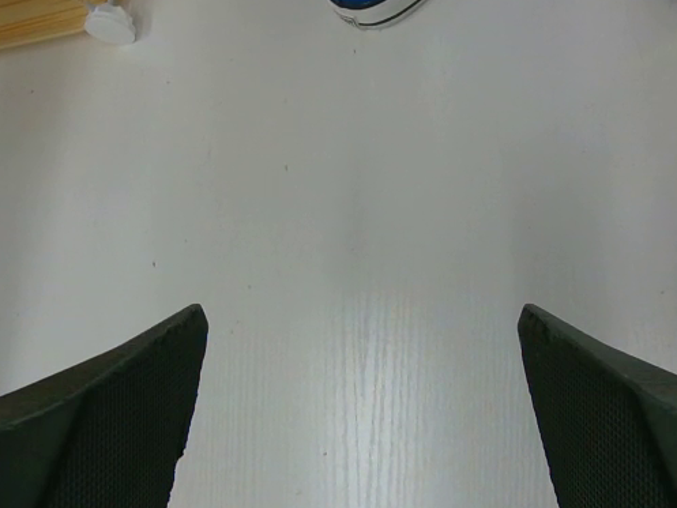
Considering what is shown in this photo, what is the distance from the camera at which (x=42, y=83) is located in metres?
0.460

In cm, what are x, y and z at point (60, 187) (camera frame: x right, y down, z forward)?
(-22.1, -5.3, 43.2)

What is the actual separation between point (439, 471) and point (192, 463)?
0.160 meters

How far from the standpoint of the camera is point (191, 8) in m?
0.404

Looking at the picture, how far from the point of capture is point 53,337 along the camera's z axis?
1.345ft

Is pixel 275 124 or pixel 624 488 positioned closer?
pixel 624 488

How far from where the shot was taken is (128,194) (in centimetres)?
40.2

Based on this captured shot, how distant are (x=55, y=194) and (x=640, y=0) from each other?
0.430 meters

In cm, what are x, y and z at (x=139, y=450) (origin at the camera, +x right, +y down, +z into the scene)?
(-3.9, 3.9, 10.8)

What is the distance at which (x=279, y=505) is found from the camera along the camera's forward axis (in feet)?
1.038

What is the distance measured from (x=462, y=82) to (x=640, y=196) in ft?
0.388

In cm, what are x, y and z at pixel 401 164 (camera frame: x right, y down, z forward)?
(3.8, -5.4, 31.7)

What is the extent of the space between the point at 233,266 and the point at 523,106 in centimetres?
20.5

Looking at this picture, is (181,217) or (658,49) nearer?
(658,49)

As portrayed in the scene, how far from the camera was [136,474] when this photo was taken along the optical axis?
4.20 inches

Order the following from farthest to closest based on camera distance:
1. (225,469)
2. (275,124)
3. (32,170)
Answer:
(32,170) > (275,124) > (225,469)

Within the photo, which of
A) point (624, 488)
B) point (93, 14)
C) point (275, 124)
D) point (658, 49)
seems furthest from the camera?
point (93, 14)

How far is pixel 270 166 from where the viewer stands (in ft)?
1.163

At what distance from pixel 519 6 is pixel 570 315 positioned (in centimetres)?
18.0

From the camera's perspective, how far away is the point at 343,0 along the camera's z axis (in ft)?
1.035

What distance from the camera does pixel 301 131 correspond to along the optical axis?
0.349m

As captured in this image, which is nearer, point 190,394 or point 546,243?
point 190,394

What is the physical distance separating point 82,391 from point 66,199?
38.4 cm
